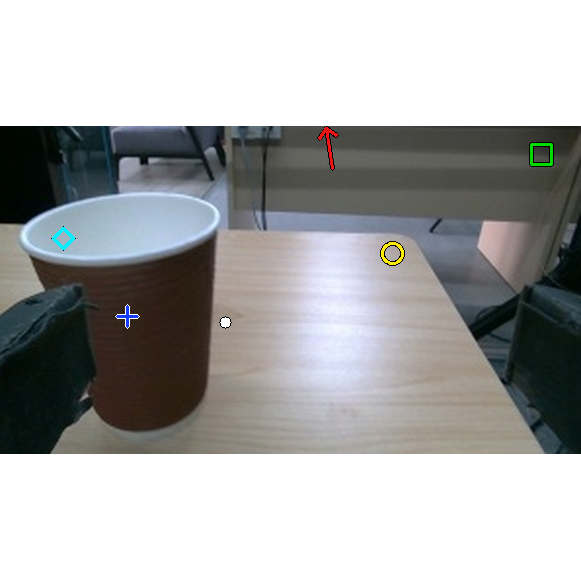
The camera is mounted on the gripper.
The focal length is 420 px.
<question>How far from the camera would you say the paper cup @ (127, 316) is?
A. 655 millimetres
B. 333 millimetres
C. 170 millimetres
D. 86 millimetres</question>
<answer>C</answer>
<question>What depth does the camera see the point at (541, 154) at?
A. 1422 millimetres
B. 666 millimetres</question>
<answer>A</answer>
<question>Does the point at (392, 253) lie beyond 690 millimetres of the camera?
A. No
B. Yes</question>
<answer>A</answer>
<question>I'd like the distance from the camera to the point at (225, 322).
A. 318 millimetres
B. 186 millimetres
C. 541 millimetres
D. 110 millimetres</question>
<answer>A</answer>
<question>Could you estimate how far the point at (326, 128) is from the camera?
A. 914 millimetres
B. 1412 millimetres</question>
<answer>B</answer>
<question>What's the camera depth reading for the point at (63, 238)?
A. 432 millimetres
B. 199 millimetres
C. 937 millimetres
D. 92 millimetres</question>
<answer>B</answer>
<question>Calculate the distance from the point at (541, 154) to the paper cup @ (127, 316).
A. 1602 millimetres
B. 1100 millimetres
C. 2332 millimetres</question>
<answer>A</answer>
